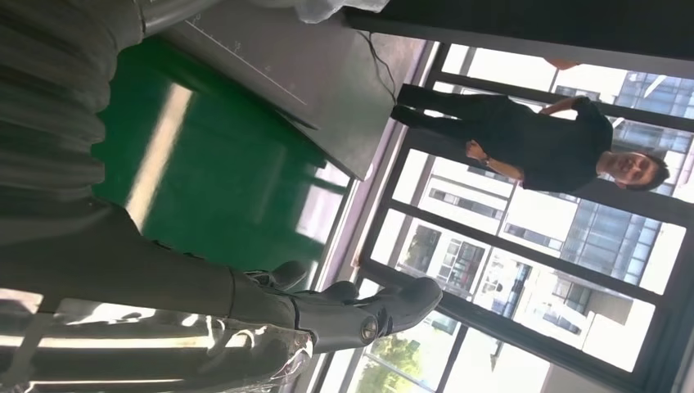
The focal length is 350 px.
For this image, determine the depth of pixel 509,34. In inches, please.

Estimated at 14.3 inches.

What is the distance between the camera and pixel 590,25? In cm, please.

I'd estimate 33.0 centimeters.

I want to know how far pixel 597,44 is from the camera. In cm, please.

That's 32.8 centimeters.

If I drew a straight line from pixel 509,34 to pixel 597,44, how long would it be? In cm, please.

approx 8.0 centimeters

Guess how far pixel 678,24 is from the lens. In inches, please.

I'd estimate 11.8 inches.

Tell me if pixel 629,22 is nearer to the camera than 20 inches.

yes

